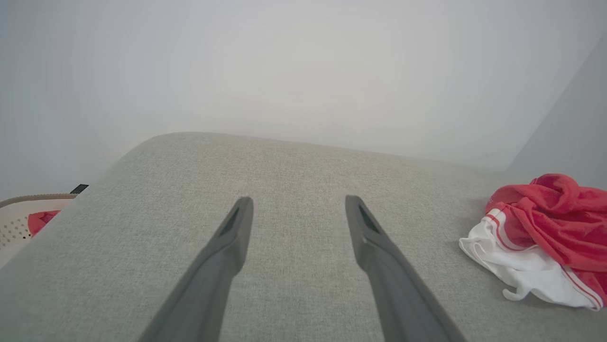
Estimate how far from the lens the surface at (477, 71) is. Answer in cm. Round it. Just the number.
56
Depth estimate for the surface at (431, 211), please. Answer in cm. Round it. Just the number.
29
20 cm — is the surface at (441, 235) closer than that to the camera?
No.
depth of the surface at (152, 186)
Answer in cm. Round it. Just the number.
30
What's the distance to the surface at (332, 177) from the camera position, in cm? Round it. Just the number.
34
